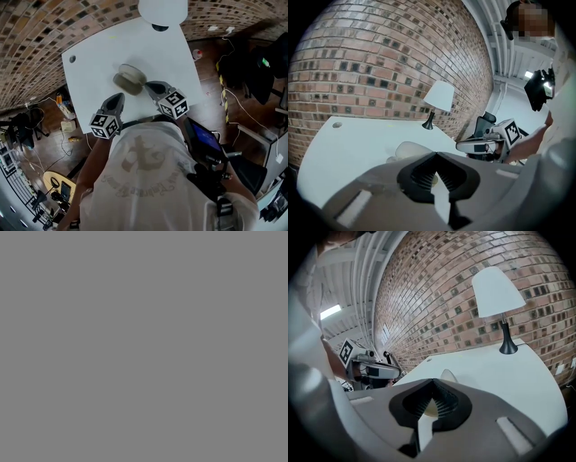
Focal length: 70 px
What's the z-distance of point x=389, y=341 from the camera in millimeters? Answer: 1505 mm
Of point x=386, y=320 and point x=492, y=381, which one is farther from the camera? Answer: Point x=386, y=320
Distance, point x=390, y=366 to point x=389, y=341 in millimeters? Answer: 1664 mm
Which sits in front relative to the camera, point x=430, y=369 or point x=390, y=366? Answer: Point x=390, y=366
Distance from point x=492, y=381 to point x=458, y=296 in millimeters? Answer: 476 mm
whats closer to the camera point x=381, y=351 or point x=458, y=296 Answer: Point x=458, y=296
